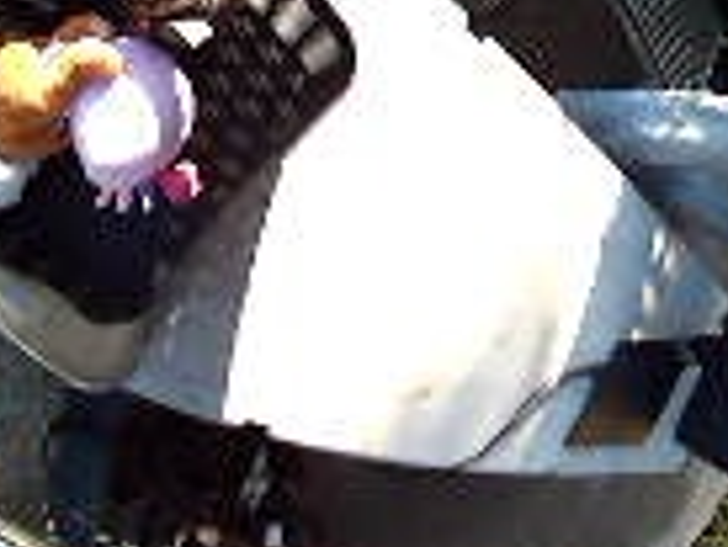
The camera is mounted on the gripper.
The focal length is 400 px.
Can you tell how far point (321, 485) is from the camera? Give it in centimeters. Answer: approx. 119.6 centimeters
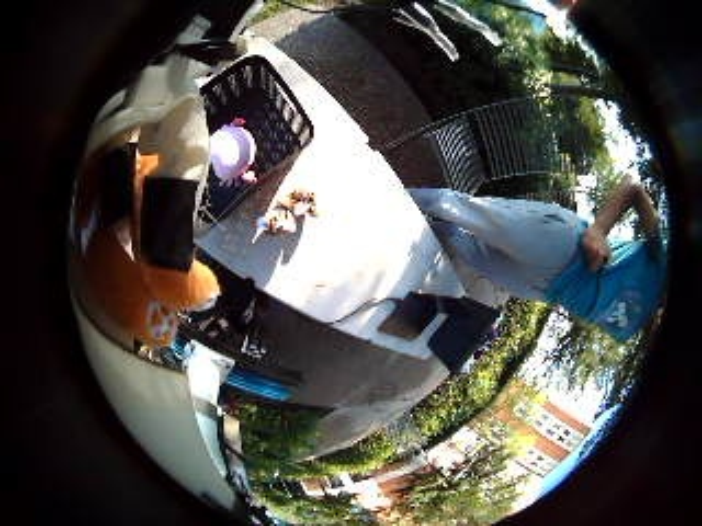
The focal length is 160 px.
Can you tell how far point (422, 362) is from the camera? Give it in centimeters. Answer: approx. 208.9 centimeters
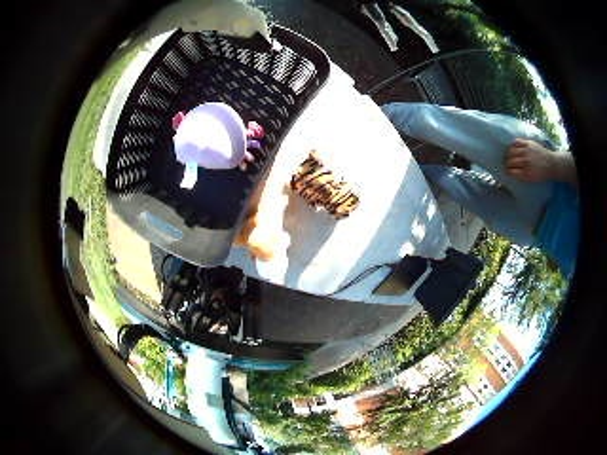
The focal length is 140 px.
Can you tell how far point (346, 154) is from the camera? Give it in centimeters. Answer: approx. 32.8 centimeters
